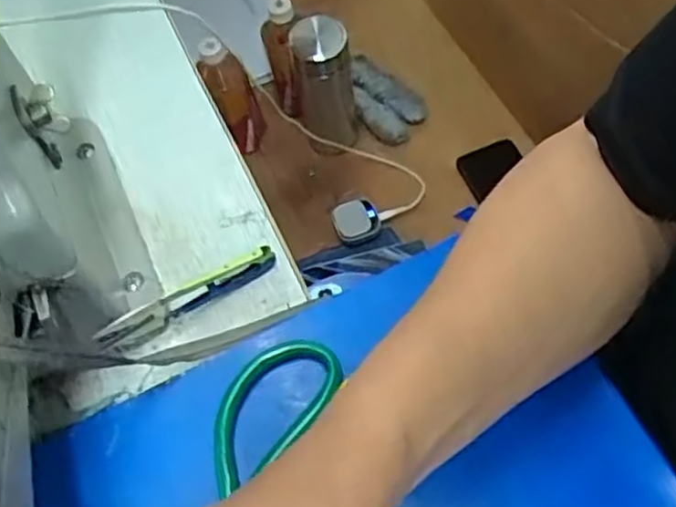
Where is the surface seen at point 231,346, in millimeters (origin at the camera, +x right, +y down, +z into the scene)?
(-63, 54, 426)

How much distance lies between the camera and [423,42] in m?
1.036

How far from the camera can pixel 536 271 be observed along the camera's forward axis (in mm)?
321

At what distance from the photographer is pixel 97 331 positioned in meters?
0.418

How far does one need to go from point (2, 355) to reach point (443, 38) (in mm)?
874

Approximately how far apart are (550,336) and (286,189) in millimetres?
657

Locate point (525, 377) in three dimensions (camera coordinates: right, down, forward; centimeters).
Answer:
(8.5, 5.6, 32.5)

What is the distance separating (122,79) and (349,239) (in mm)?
416

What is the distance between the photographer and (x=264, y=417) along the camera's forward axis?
1.320 feet

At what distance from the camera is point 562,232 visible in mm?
326

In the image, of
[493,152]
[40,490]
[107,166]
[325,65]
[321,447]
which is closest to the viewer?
[321,447]

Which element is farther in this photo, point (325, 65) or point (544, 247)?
point (325, 65)

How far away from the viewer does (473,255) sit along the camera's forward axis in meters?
0.314

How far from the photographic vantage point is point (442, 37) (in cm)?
105.1

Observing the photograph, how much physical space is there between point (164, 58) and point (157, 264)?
19.7 centimetres

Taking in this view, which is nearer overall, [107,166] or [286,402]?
[286,402]

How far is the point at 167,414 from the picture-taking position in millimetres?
417

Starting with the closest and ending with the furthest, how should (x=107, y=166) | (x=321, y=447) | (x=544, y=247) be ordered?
(x=321, y=447) → (x=544, y=247) → (x=107, y=166)

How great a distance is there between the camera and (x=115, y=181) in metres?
0.509

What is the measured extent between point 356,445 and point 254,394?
162mm

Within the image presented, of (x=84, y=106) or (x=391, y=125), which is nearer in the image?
(x=84, y=106)

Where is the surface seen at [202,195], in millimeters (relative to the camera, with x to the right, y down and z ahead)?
(-95, -41, 505)
